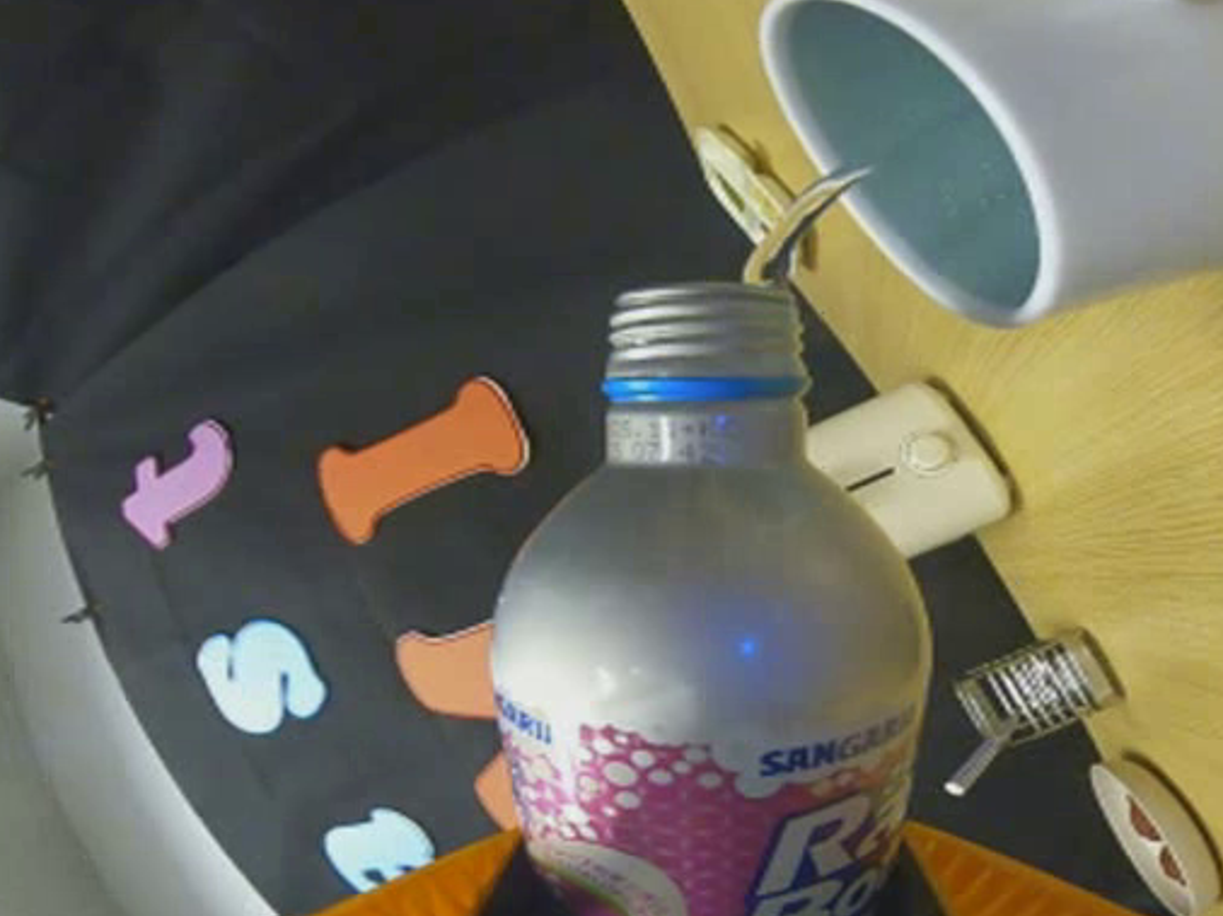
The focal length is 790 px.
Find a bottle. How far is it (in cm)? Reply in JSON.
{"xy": [716, 656], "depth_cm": 9.1}
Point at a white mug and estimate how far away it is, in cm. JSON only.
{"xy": [1144, 112], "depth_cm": 7.0}
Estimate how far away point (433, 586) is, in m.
0.828
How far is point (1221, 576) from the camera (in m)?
0.247
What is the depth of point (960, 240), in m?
0.114
